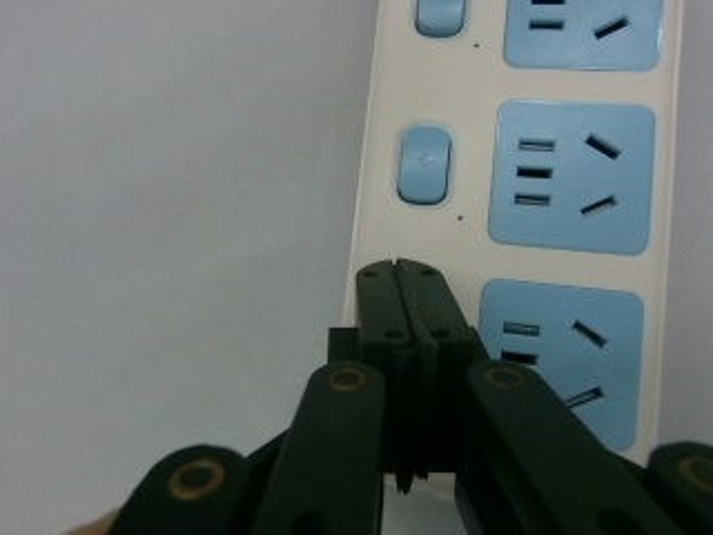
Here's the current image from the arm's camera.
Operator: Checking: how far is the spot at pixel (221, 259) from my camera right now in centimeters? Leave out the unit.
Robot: 15.1
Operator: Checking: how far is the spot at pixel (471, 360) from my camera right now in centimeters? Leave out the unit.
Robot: 7.7
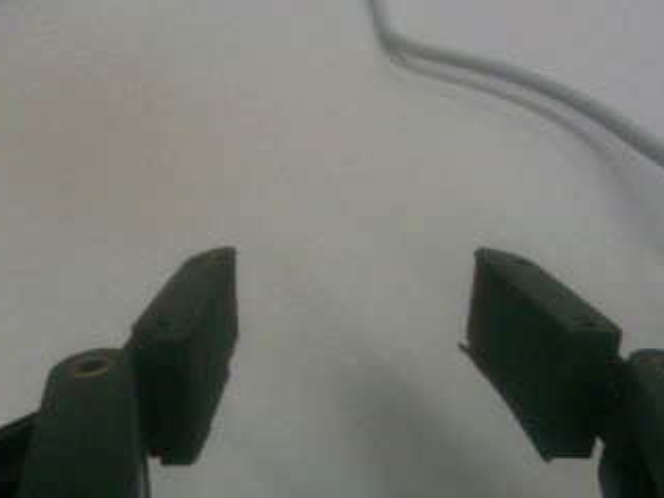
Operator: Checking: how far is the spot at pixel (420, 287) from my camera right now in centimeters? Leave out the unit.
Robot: 18.8
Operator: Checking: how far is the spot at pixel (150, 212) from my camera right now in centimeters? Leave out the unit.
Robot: 21.1
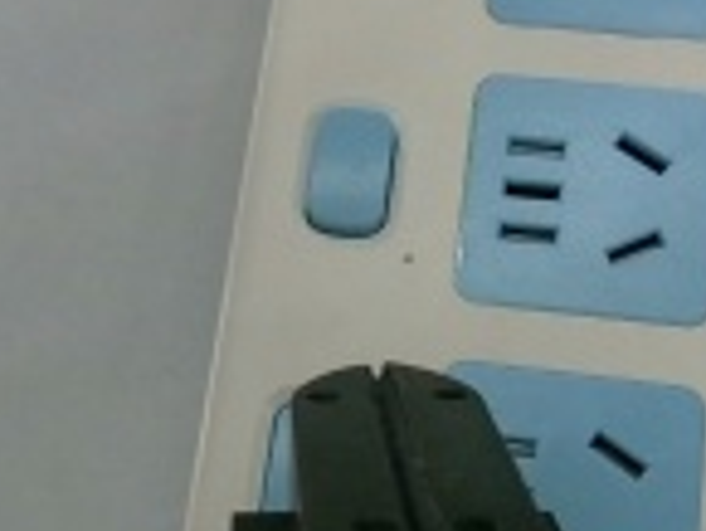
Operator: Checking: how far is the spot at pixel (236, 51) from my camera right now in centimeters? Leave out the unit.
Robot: 19.3
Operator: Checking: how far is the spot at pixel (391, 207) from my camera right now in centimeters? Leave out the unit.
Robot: 14.9
